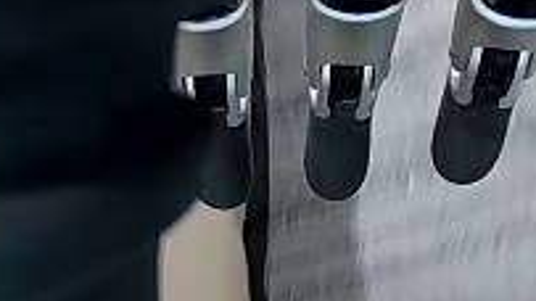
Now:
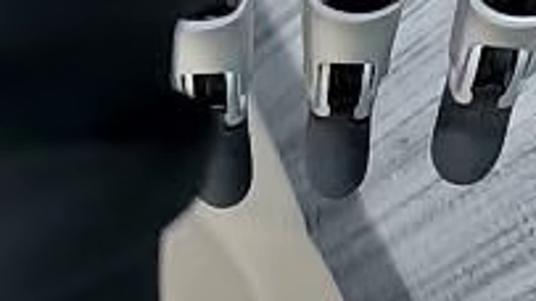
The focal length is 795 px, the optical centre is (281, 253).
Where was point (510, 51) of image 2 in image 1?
on the gripper
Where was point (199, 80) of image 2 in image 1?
on the gripper
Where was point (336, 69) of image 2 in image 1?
on the gripper
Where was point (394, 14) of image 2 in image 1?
on the gripper
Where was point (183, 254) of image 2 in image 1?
out of view
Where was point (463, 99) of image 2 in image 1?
on the gripper
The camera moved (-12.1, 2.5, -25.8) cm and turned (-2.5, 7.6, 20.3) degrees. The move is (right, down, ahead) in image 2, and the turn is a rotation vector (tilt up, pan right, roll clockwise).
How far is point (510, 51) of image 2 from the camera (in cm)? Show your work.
Match in image 1: it moves with the camera, so can't triangulate
Depth by eye ≈ 13.9 cm
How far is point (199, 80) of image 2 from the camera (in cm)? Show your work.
Match in image 1: it moves with the camera, so can't triangulate
Depth by eye ≈ 14.5 cm
